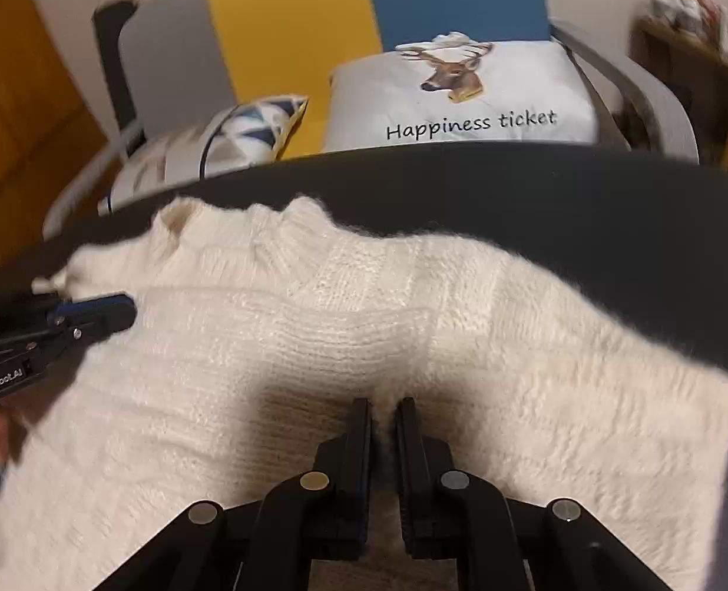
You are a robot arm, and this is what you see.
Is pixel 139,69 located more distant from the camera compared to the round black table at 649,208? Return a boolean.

True

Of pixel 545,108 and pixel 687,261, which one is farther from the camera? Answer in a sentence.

It would be pixel 545,108.

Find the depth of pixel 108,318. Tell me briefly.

165 mm.

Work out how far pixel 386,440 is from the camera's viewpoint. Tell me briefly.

Around 111 mm.

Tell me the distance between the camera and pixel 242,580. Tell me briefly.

45 mm or so.

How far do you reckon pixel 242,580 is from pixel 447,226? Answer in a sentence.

I'd say 190 mm.

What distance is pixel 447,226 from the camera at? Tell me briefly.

Maybe 199 mm.

